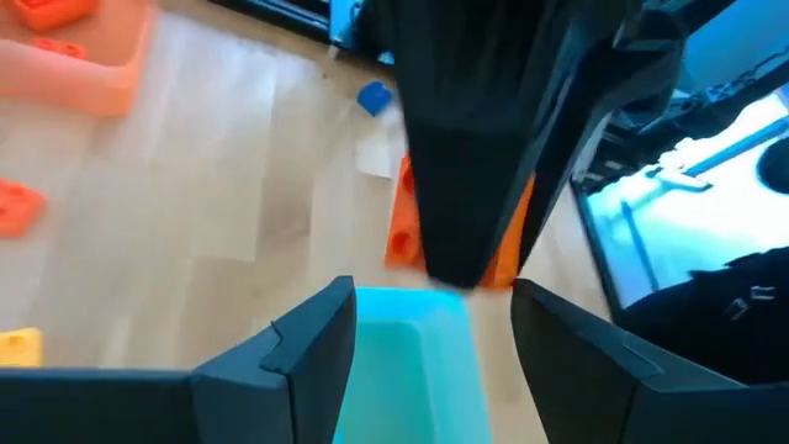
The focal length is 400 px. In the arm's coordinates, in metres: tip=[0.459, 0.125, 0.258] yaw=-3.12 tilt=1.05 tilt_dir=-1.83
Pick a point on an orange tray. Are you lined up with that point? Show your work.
Orange tray: at (74, 74)
Going straight down, the gripper lands at: (434, 296)
Error right in the image: about -0.209 m
Error up in the image: about 0.239 m
Image right, in the arm's axes = (cos(yaw), sin(yaw)) = (cos(-3.12), sin(-3.12)) = (-1.000, -0.022)
Image up, in the arm's axes = (-sin(yaw), cos(yaw)) = (0.022, -1.000)
Move = error right * image right + error up * image up = -0.209 * (-1.000, -0.022) + 0.239 * (0.022, -1.000) = (0.214, -0.234) m
New position = tip + move = (0.459, 0.125) + (0.214, -0.234) = (0.673, -0.109) m
Distance to move = sqrt(0.214^2 + (-0.234)^2) = 0.317 m
Lined up (within 0.02 m)? 0.317 >= 0.02, so no
